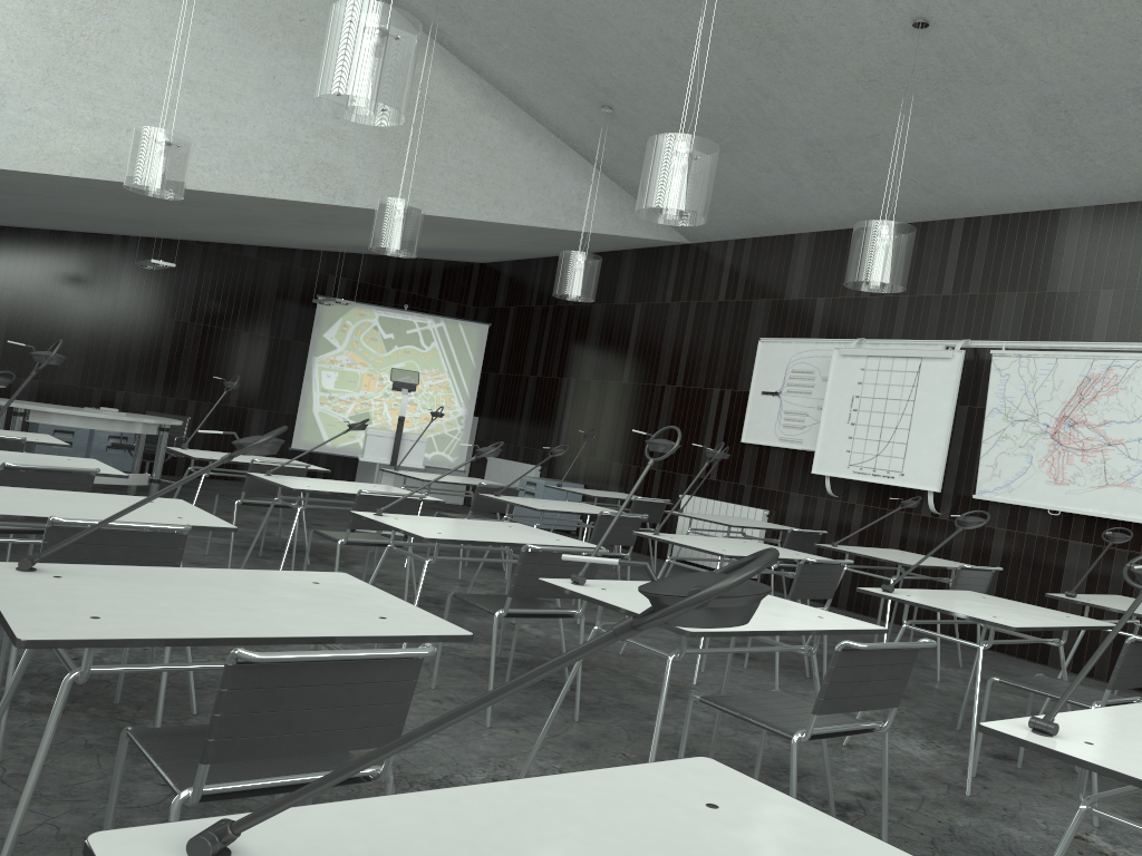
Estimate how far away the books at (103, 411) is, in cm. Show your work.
Endpoints: (83, 410), (120, 410)
Physical span ≈ 31.5 cm
Span in the image = 120 - 83 = 37 px
Focal length ≈ 990 px
Depth = focal length * physical span / span in the image = 990 * 31.5 / 37 = 842.8 cm
